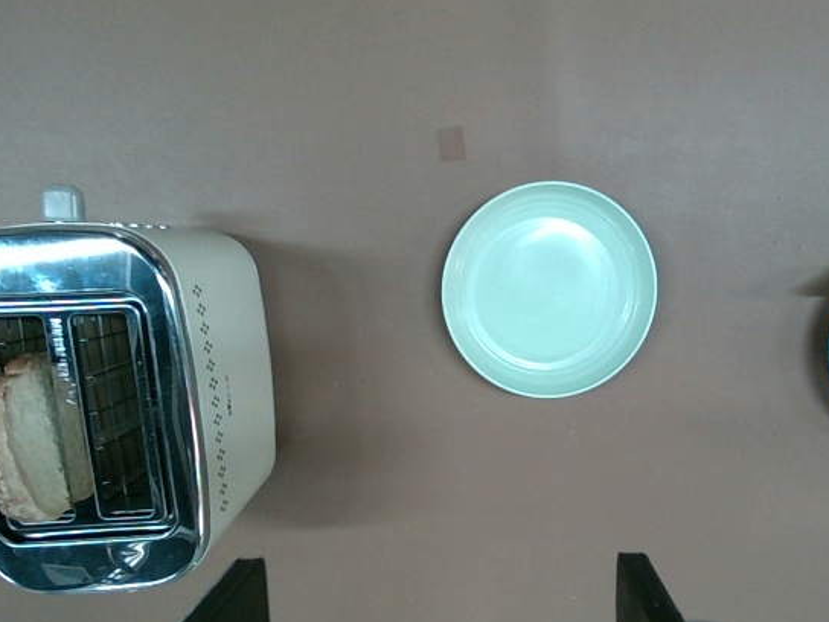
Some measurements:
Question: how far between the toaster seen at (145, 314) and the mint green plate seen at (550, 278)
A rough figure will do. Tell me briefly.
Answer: Just about 34 centimeters.

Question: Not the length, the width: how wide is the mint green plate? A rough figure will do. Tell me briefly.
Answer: Around 20 centimeters, I'd say.

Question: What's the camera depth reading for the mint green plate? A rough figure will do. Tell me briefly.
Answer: 56 centimeters.

